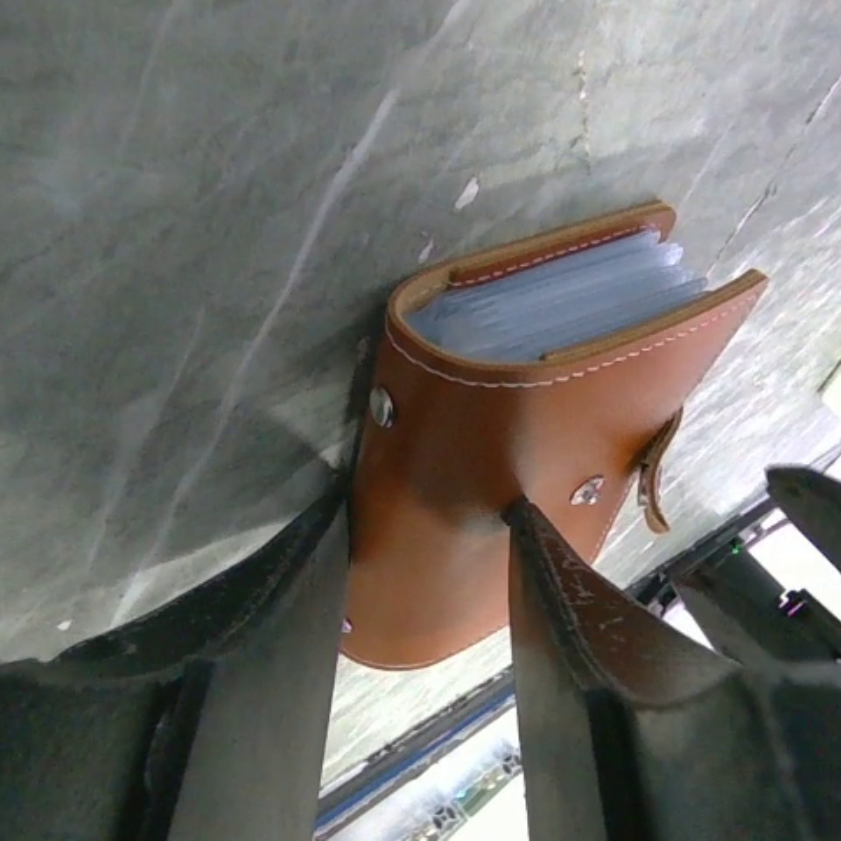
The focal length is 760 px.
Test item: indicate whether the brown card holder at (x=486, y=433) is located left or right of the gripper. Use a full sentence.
With respect to the fingers, the brown card holder at (x=486, y=433) is located on the right.

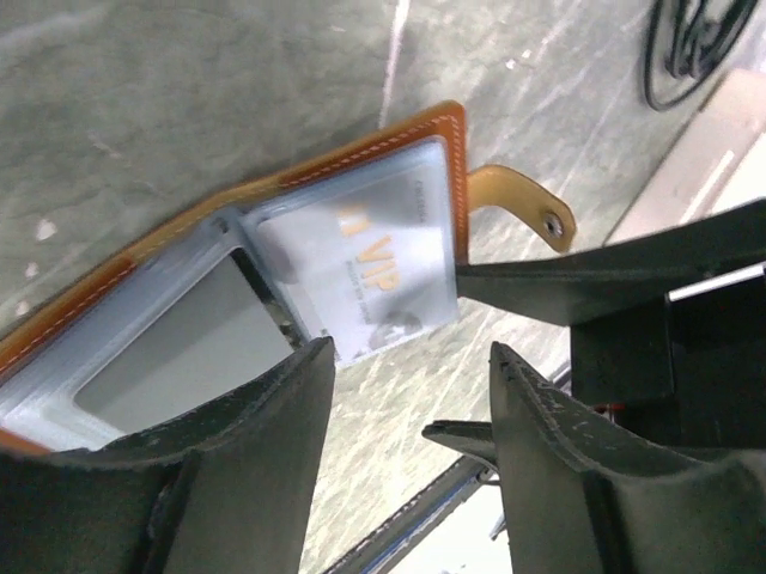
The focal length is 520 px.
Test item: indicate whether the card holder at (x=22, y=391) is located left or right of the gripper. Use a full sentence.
With respect to the fingers, the card holder at (x=22, y=391) is located on the left.

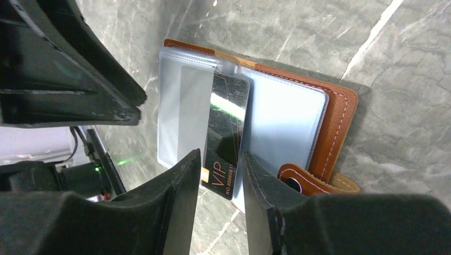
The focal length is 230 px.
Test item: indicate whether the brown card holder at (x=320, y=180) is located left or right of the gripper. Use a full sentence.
With respect to the fingers, the brown card holder at (x=320, y=180) is located on the right.

